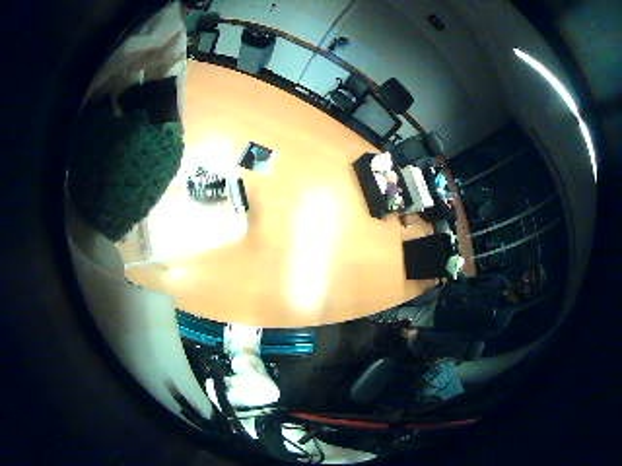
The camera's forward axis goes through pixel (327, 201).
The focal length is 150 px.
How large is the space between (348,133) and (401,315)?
1507 millimetres

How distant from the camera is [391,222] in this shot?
0.963 m

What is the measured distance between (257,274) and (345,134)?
104.4cm

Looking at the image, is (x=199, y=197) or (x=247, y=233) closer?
(x=199, y=197)

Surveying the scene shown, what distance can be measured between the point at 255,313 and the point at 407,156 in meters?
2.183

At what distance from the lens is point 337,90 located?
1954mm

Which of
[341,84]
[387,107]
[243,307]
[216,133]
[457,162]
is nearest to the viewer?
[243,307]

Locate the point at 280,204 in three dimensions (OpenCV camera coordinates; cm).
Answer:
(-20.6, 2.7, 59.5)

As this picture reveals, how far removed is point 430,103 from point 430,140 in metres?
1.455

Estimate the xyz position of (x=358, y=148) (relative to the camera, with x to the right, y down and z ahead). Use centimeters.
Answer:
(22.4, -38.9, 108.8)

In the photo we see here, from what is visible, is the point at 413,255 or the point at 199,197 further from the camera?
the point at 413,255

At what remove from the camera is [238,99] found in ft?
2.160

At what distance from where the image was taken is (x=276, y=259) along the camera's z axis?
504mm

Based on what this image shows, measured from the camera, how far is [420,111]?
7.338ft

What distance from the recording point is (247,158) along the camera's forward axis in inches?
23.00

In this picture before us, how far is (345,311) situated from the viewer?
0.551 m

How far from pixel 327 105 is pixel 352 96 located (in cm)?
48.1

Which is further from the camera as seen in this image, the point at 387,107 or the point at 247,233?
the point at 387,107

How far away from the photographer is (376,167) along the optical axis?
95.5 centimetres

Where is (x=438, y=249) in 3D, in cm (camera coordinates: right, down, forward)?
(64.4, 30.4, 70.9)

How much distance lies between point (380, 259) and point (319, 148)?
74.4 cm

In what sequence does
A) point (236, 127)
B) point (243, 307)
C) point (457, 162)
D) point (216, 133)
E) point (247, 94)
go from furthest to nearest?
1. point (457, 162)
2. point (247, 94)
3. point (236, 127)
4. point (216, 133)
5. point (243, 307)

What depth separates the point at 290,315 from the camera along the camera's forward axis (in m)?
0.440
